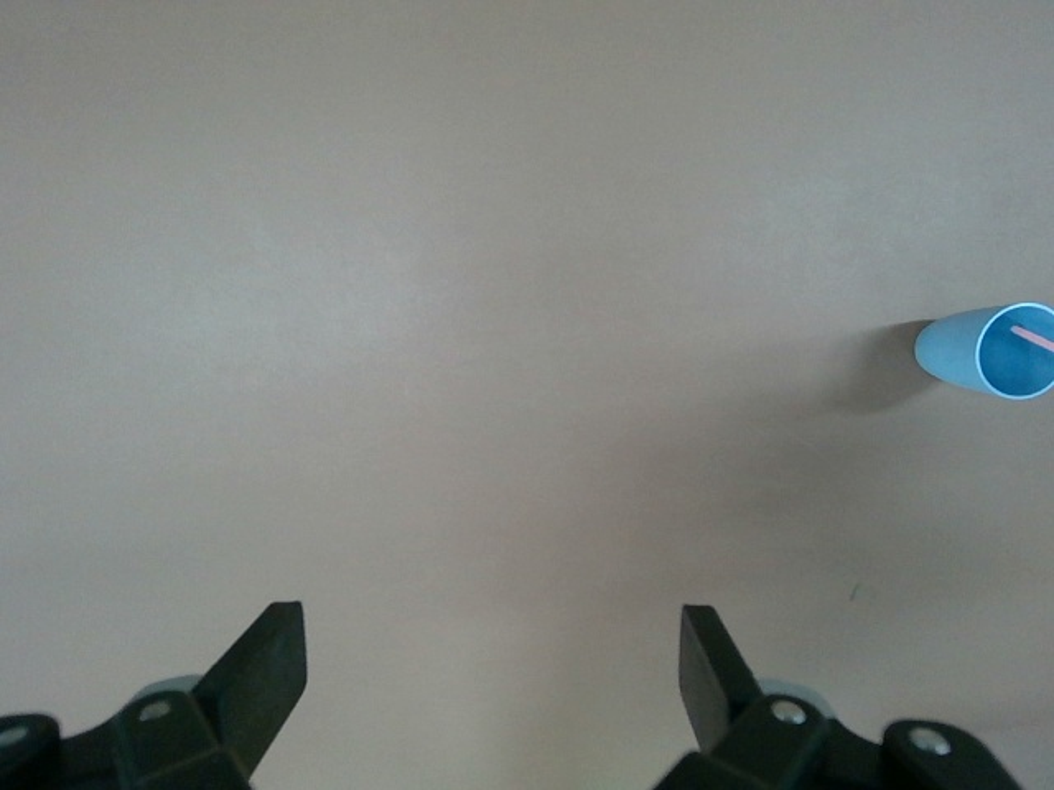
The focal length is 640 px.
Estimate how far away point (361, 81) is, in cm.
57.8
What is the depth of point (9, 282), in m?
0.594
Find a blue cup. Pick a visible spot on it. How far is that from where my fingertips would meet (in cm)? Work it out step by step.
Where the fingertips would meet: at (492, 643), depth ≈ 16.4 cm
Blue cup: at (995, 349), depth ≈ 58.5 cm
Ahead = object depth - fingertip depth = 58.5 - 16.4 = 42.1 cm
Right of the fingertips ≈ 43.9 cm
Down from the fingertips ≈ -11.1 cm
Total distance = sqrt(ahead^2 + right^2 + down^2) = sqrt(42.1^2 + 43.9^2 + (-11.1)^2) = 61.8 cm
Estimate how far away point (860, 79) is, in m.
0.584
